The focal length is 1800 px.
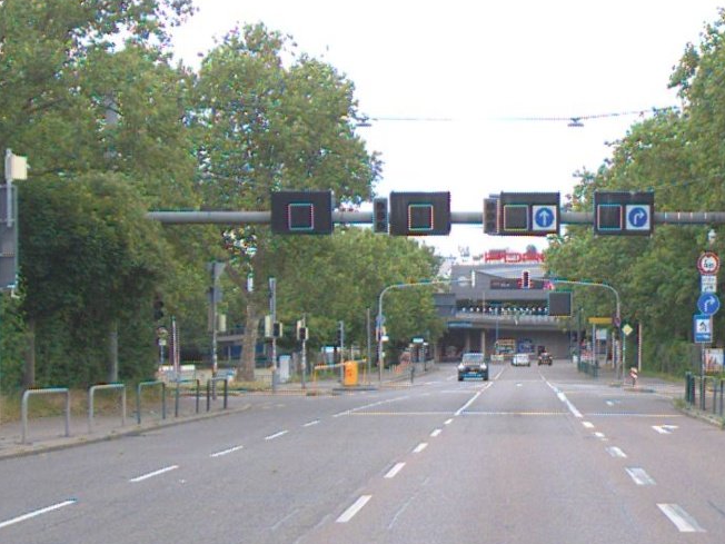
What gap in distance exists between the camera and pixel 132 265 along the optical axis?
50.8 meters

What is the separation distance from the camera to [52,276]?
4616 cm

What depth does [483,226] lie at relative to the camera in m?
54.0

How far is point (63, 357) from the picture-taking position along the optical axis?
50516 mm

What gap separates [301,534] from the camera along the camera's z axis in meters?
15.4

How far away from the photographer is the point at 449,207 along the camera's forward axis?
54108mm

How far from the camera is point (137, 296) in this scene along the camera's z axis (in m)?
51.5
